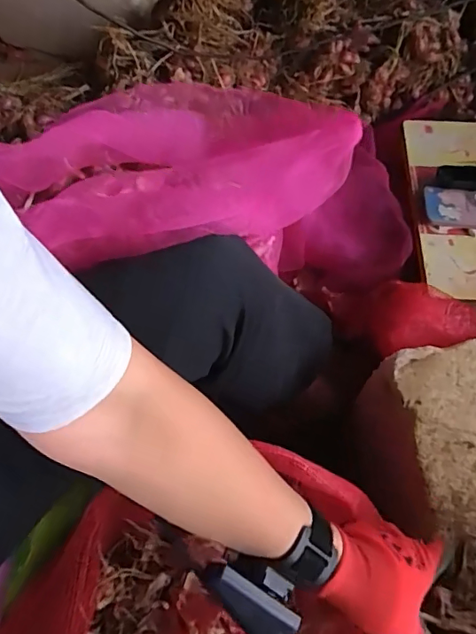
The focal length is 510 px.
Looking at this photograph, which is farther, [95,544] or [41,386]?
[95,544]

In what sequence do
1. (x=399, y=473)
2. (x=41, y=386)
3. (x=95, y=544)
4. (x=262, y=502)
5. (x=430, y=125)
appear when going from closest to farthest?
(x=41, y=386) → (x=262, y=502) → (x=95, y=544) → (x=399, y=473) → (x=430, y=125)

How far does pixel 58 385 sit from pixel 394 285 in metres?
0.624

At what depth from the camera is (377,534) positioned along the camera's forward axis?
17.52 inches

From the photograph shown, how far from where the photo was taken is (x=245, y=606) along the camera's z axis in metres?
0.365

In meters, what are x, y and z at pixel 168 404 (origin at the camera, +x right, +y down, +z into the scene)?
(-0.042, 0.052, 0.312)

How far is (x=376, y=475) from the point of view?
67.1 cm

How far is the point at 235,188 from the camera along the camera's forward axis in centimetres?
46.3

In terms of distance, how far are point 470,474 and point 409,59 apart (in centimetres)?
81.1

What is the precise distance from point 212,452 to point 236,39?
0.963 meters

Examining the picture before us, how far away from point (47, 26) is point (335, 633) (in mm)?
1400

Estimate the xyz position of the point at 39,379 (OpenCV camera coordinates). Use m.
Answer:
(-0.098, 0.030, 0.250)

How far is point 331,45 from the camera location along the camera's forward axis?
3.166ft

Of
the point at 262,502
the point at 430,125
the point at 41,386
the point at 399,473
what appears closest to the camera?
the point at 41,386

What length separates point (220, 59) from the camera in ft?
3.173

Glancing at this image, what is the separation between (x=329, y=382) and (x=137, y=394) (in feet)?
1.700

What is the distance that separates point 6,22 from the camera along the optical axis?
132.4 centimetres

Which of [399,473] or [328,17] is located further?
[328,17]

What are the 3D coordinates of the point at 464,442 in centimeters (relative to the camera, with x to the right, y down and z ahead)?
(23.2, 12.8, 54.4)

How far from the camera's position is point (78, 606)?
455mm

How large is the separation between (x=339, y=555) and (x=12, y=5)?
4.803ft

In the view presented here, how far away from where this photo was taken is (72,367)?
0.258m

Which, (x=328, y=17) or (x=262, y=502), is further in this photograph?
(x=328, y=17)
